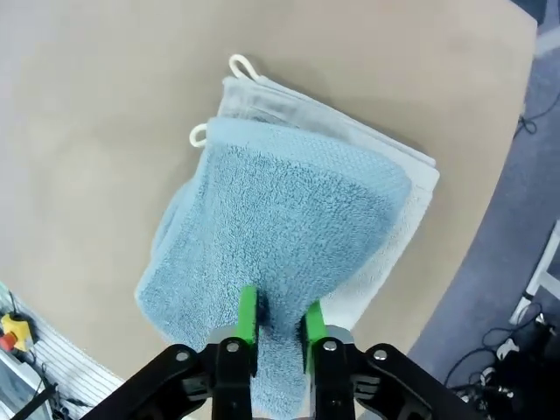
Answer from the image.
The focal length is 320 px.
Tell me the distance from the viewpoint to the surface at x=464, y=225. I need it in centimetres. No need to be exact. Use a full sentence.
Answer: The picture puts the surface at x=464, y=225 at a depth of 25 cm.
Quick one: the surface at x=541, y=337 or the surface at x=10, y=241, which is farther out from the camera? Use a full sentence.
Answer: From the camera's viewpoint, the farther of the surface at x=10, y=241 and the surface at x=541, y=337 is the surface at x=541, y=337.
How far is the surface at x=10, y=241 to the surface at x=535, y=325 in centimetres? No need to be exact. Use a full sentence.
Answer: In the real scene, the surface at x=10, y=241 and the surface at x=535, y=325 are separated by 181 cm, point to point.
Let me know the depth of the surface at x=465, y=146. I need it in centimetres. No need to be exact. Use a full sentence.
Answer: The surface at x=465, y=146 lies at roughly 24 cm from the camera.
